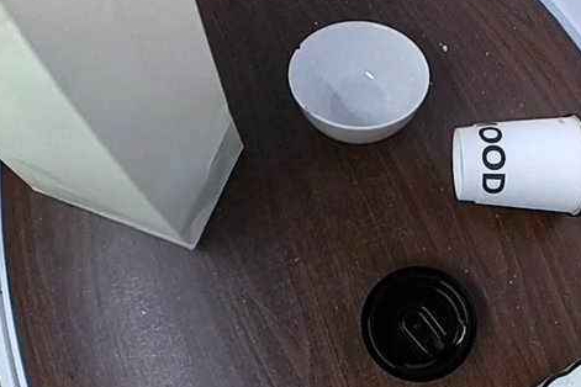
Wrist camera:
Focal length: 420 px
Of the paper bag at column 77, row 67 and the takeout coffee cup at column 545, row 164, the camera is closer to the paper bag.
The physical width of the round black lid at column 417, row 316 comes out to 8.8 cm.
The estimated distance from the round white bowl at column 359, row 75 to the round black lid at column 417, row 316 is 22.4 cm.
